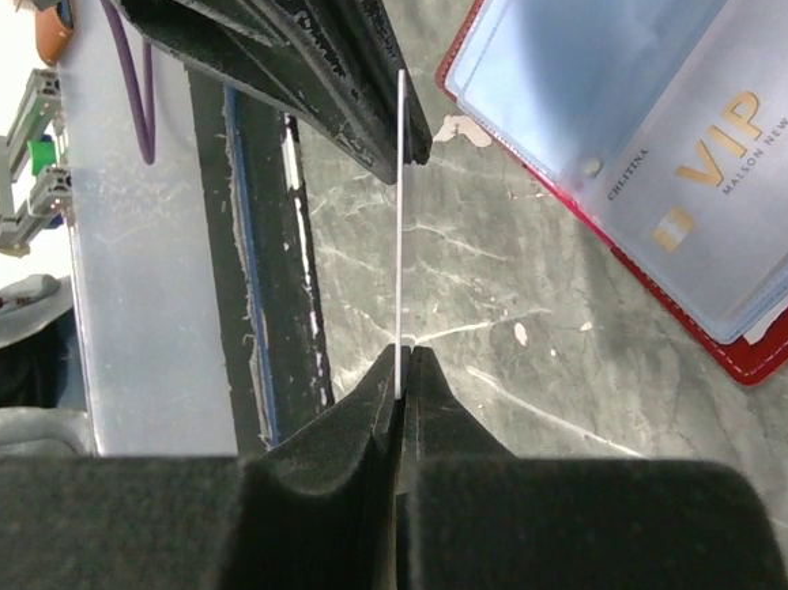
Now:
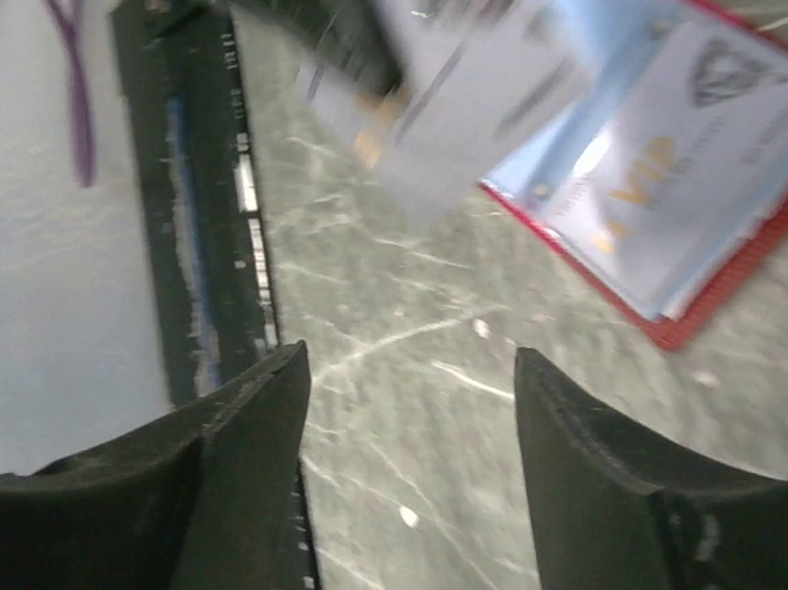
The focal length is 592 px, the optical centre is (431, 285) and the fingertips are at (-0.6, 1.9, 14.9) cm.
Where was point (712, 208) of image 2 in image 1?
out of view
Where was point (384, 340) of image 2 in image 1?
[419, 338]
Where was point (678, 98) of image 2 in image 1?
[776, 34]
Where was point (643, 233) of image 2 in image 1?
[715, 224]
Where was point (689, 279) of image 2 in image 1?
[783, 290]
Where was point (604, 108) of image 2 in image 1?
[671, 53]
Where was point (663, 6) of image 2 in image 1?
out of view
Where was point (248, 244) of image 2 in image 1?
[294, 224]
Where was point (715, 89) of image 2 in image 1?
out of view
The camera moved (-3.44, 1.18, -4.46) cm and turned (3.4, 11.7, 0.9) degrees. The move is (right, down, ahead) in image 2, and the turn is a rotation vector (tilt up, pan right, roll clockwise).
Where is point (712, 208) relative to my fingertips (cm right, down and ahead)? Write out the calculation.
Match in image 1: out of view, so can't triangulate
Estimated depth ≈ 20.0 cm
Right of the camera = (x - centre x) · depth / focal length = (712 - 431) · 20.0 / 592 = 9.5 cm
Down from the camera = (y - centre y) · depth / focal length = (208 - 285) · 20.0 / 592 = -2.6 cm
Offset = (right, down, depth) - fingertips = (9.5, -2.6, 20.0) - (-0.6, 1.9, 14.9) = (10.1, -4.5, 5.1) cm
Between the fingers? no
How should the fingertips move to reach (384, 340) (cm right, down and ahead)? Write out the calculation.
Match in image 1: (419, 338)
Lens distortion: small
Corrected for the turn = (419, 338) rotated by (-3.4, -11.7, -0.9) degrees = (296, 377)
Parallax in x = 296 - 384 = -88 px
Pixels from centre = 296 - 431 = -135 px
Depth = (focal length · move right - pixels from centre · move ahead) / parallax = (592 · (-3.44) - (-135) · (-4.46)) / (-88) = (-2036.48 - 602.1) / (-88) = -2638.58 / (-88) = 30.0 cm
Right of the camera = (x - centre x) · depth / focal length = (384 - 431) · 30.0 / 592 = -2.4 cm
Down from the camera = (y - centre y) · depth / focal length = (340 - 285) · 30.0 / 592 = 2.8 cm
Offset = (right, down, depth) - fingertips = (-2.4, 2.8, 30.0) - (-0.6, 1.9, 14.9) = (-1.8, 0.9, 15.1) cm
Between the fingers? no
